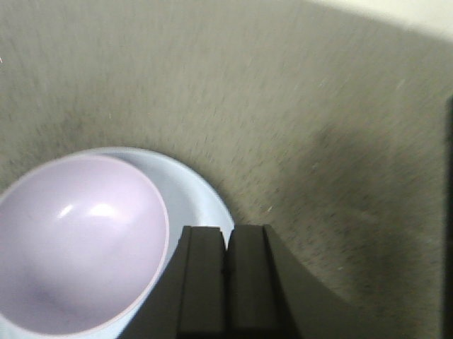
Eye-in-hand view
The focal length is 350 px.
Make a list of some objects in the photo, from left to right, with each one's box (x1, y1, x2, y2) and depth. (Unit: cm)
1. pink bowl: [0, 155, 168, 335]; 30.7 cm
2. light blue plate: [0, 147, 234, 339]; 32.2 cm

